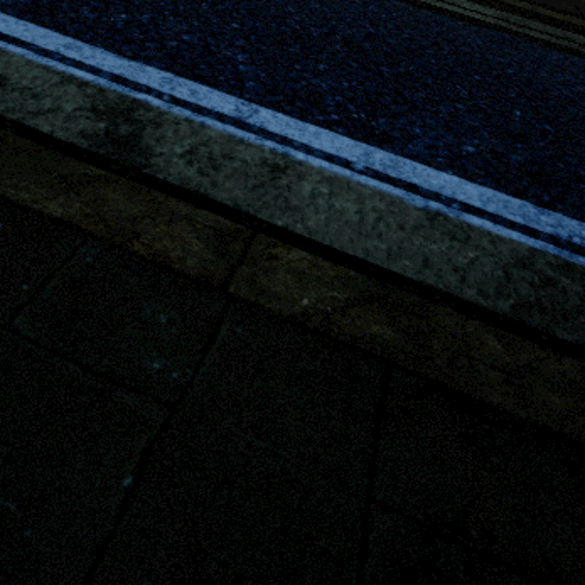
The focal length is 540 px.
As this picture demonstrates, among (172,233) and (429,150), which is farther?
(429,150)

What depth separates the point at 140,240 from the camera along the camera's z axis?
1.39m

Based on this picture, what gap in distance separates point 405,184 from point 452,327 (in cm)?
73

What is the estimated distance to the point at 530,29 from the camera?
4.45 meters

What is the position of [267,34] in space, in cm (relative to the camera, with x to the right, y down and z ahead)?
(-14, -142, 284)

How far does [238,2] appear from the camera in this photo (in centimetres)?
311

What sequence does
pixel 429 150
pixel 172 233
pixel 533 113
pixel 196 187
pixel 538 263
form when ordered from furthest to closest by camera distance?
pixel 533 113
pixel 429 150
pixel 538 263
pixel 196 187
pixel 172 233

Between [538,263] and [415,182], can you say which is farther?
[415,182]

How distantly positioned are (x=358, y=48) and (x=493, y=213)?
1.51 meters

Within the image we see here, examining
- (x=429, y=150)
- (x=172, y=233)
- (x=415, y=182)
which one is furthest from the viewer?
(x=429, y=150)

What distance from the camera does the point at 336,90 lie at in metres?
2.53

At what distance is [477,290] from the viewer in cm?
177

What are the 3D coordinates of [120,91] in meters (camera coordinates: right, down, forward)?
(-0.67, -0.79, 1.95)

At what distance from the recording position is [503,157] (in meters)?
2.48

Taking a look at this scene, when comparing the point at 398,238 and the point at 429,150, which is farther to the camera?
the point at 429,150

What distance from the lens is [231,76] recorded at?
2326mm

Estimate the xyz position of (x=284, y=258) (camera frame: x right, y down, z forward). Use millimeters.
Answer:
(-31, -101, 1514)

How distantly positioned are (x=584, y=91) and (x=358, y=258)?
2655mm

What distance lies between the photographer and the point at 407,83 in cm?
284

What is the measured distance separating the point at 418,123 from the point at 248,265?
1.43m

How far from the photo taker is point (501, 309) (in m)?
1.74

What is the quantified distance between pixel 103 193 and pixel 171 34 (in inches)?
55.9

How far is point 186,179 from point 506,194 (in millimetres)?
1267
